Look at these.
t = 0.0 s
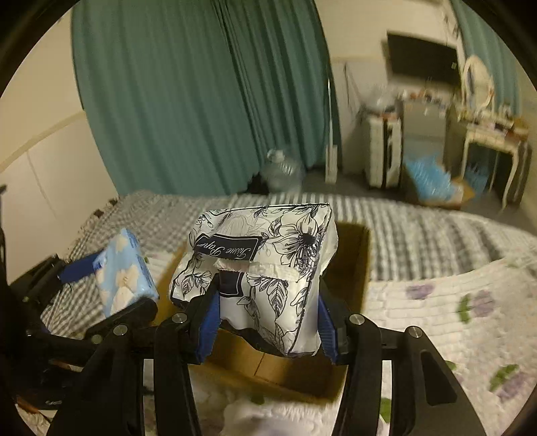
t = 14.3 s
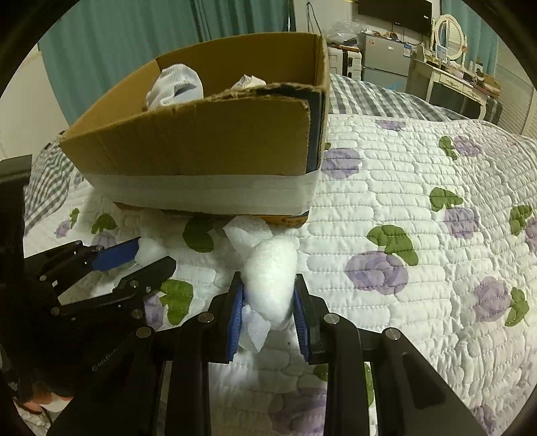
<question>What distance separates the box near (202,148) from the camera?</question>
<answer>approx. 95 mm</answer>
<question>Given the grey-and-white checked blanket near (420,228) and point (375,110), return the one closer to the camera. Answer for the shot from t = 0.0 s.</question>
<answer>the grey-and-white checked blanket near (420,228)</answer>
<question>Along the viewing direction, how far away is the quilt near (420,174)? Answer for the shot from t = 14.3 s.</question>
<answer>approx. 168 mm</answer>
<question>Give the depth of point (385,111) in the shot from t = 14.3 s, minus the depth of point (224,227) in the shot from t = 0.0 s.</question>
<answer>100 mm</answer>
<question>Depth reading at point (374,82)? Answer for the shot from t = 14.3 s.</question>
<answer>approx. 1169 mm</answer>
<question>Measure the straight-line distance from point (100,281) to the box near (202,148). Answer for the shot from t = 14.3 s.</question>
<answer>approx. 173 mm</answer>
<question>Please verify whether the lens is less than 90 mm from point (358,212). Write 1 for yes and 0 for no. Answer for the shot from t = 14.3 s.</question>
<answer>0</answer>
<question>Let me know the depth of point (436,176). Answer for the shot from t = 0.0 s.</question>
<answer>approx. 990 mm</answer>
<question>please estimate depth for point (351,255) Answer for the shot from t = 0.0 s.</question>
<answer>approx. 242 mm</answer>
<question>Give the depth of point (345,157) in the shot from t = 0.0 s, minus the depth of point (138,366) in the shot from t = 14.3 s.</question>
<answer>1806 mm</answer>
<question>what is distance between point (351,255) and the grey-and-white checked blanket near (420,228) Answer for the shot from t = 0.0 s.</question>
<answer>approx. 194 mm</answer>
